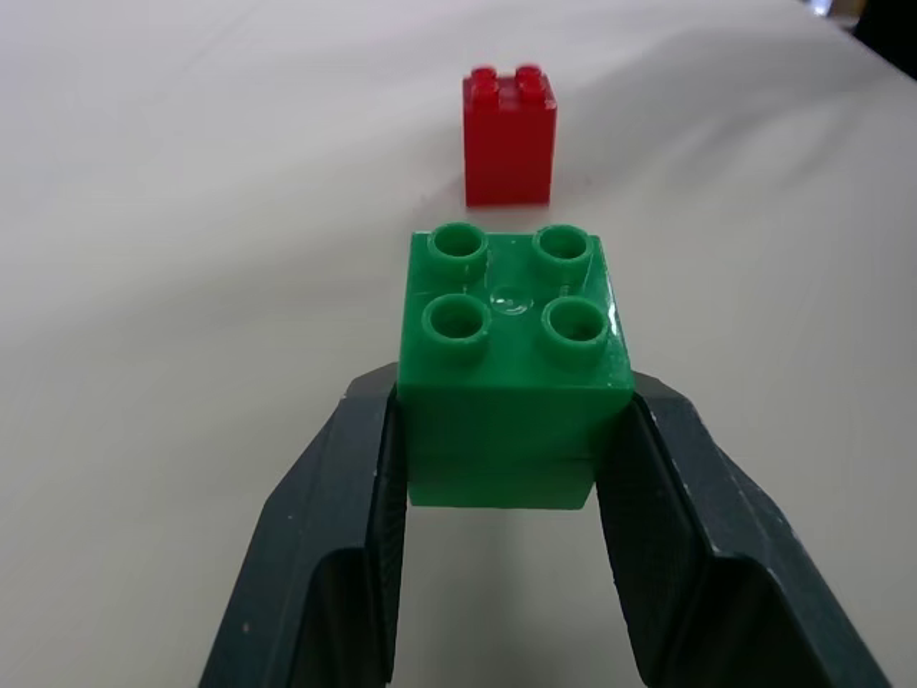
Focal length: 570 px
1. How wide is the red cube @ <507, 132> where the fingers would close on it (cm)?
3.4 cm
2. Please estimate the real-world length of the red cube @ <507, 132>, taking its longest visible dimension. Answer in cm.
5.2 cm
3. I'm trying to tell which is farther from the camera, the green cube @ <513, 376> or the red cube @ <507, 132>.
the red cube
